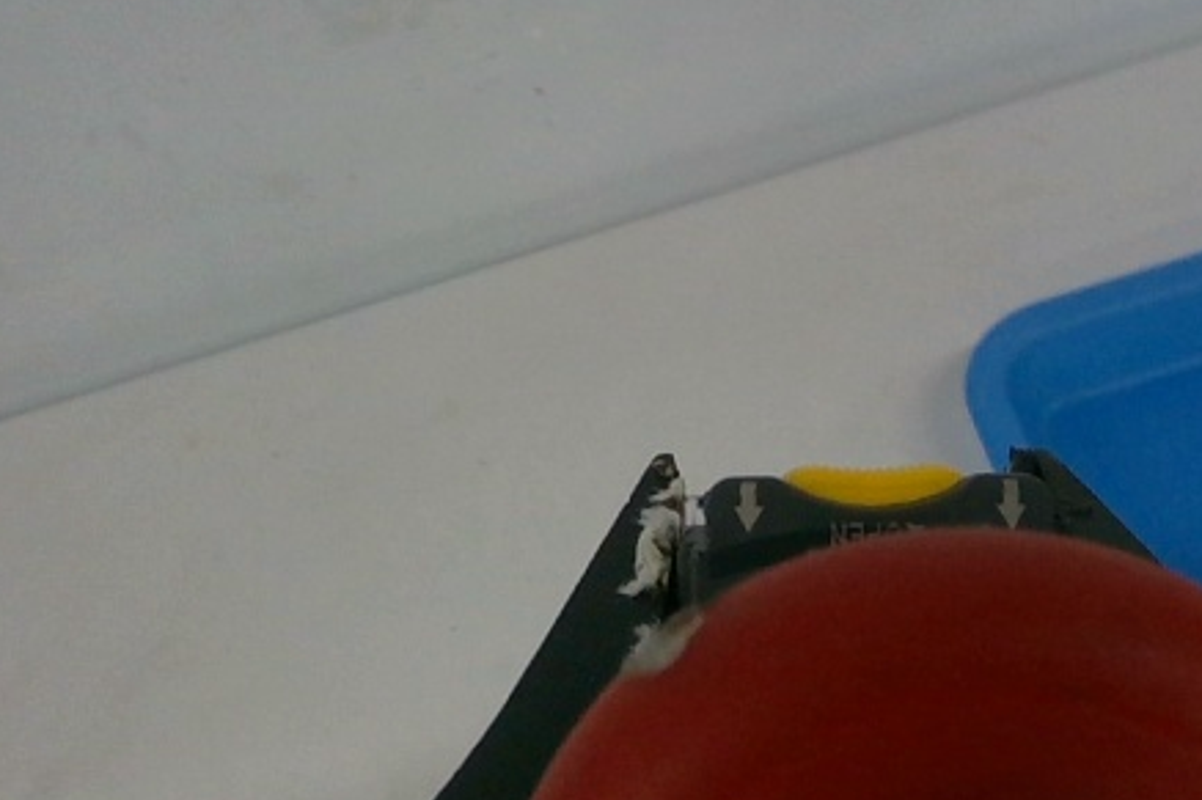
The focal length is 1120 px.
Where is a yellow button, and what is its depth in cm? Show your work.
Pixel: (873, 487)
Edge pixels: (796, 488), (955, 485)
Size in the image = √((955 - 796)² + (488 - 485)²) = 159 px
True size ≈ 1.3 cm
Depth = focal length · true size / size in the image = 1120 · 1.3 / 159 = 9.2 cm
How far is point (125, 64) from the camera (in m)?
0.469
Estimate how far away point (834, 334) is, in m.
0.433
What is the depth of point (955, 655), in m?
0.065
